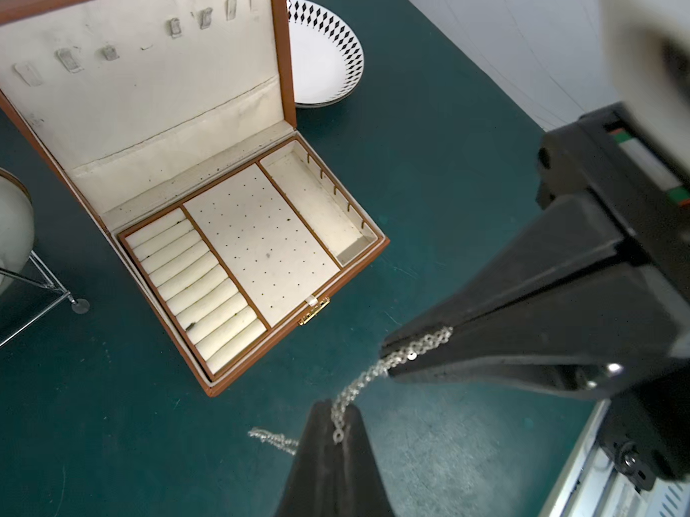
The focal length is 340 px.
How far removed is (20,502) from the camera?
27.9 centimetres

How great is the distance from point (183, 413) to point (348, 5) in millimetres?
652

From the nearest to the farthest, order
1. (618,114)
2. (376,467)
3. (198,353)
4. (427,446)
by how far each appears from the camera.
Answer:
(376,467), (618,114), (198,353), (427,446)

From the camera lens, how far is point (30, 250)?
27.1 cm

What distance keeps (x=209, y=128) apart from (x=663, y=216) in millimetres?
349

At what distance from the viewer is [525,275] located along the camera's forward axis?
0.095 m

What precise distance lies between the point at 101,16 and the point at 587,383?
1.069ft

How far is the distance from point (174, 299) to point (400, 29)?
0.589 m

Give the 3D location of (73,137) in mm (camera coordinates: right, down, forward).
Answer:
(-215, -90, 254)

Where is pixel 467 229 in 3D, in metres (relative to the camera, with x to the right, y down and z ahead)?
(0.174, -0.041, 0.483)

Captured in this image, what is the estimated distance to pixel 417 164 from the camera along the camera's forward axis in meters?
0.500

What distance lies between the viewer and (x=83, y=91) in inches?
9.41

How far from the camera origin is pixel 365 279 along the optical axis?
418 mm

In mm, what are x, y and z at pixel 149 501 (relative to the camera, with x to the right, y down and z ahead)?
(-169, 195, 300)

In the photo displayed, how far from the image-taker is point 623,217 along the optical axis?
8.9cm

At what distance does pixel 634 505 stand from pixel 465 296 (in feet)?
1.617

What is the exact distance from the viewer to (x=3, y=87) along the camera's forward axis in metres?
0.205

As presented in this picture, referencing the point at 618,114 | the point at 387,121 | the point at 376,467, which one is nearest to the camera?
the point at 376,467

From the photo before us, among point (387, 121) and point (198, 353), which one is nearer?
point (198, 353)

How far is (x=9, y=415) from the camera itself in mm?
293

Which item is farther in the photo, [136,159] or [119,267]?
[119,267]

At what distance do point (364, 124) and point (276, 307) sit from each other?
0.311m

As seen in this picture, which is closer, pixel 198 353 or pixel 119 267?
pixel 198 353
